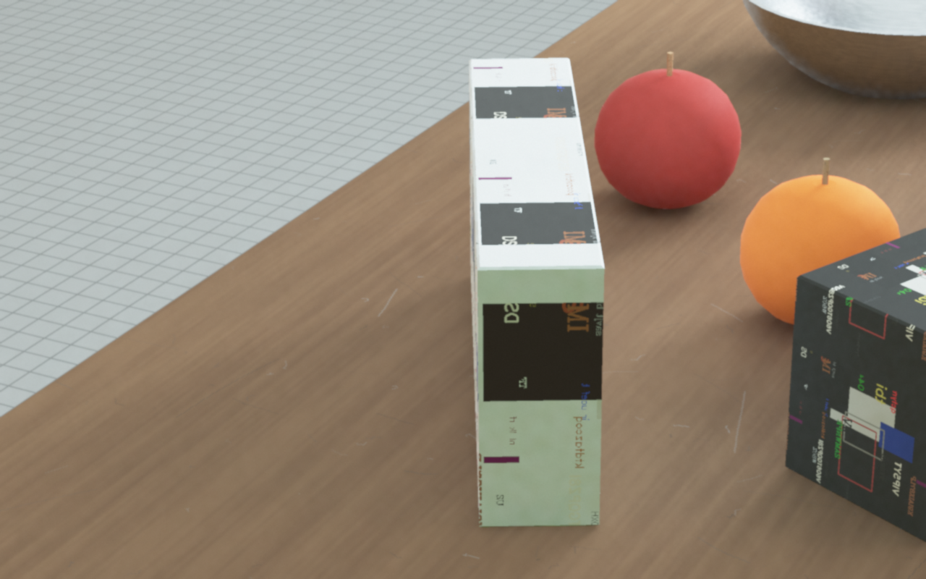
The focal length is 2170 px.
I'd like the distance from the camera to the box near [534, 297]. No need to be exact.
Approx. 674 mm.
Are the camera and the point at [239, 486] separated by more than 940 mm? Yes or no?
No.
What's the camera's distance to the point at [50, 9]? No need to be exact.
Approx. 3300 mm.
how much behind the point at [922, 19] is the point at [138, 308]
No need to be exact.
Approx. 1201 mm.
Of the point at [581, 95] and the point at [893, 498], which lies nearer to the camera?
The point at [893, 498].
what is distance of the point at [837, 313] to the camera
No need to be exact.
Approx. 701 mm.
